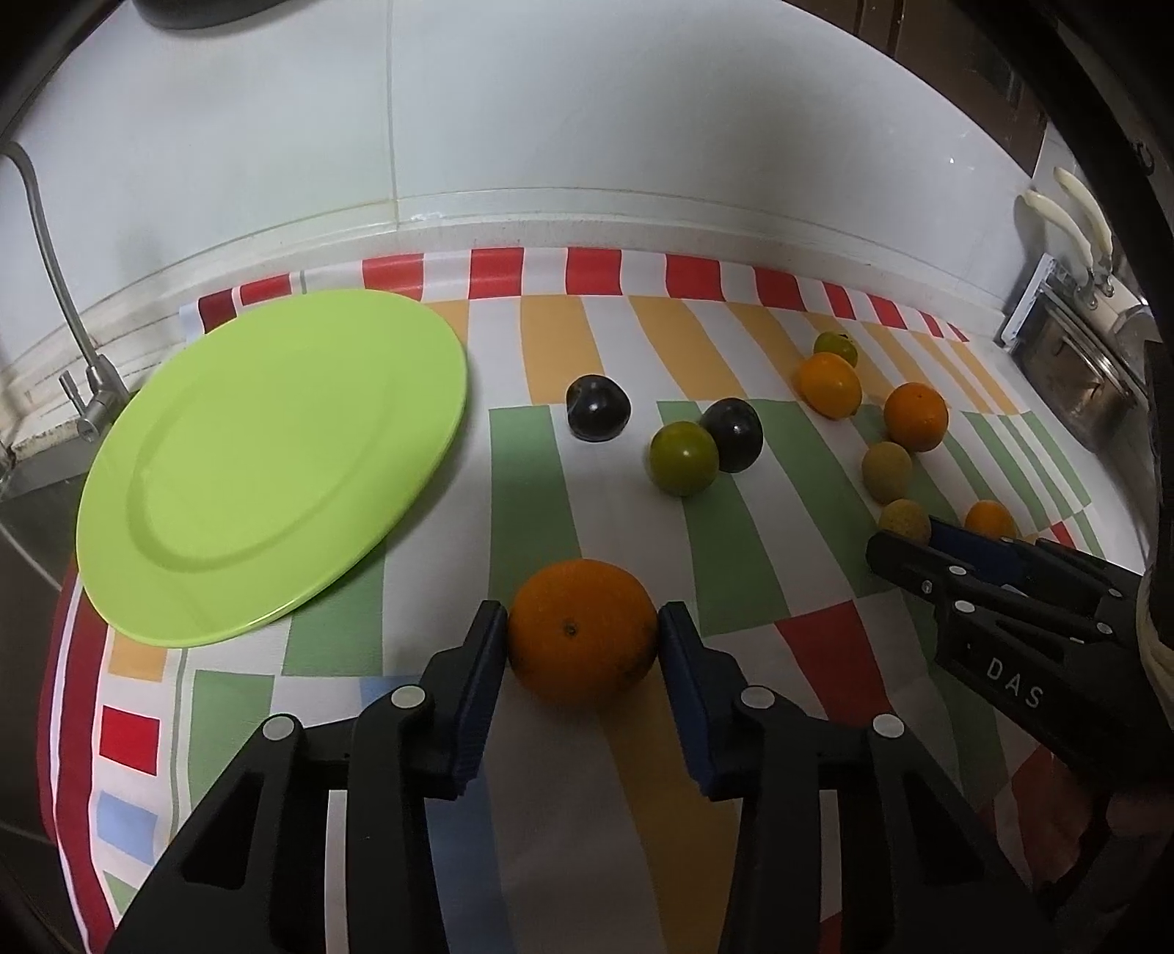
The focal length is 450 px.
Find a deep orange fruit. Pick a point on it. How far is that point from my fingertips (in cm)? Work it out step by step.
Where the fingertips would meet: pixel (581, 616), depth ≈ 13.1 cm
Deep orange fruit: pixel (580, 617), depth ≈ 10.6 cm
Ahead = object depth − fingertip depth = 10.6 − 13.1 = -2.5 cm
Right of the fingertips ≈ 0.0 cm
Down from the fingertips ≈ -0.6 cm
Straight-line distance = √(ahead² + right² + down²) = √((-2.5)² + 0.0² + (-0.6)²) = 2.6 cm
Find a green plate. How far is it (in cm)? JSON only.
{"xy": [283, 442], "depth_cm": 17.0}
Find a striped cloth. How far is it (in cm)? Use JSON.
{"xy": [580, 839], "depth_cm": 9.8}
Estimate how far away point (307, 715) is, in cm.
10.9
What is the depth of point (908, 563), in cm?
13.4
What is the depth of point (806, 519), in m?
0.175
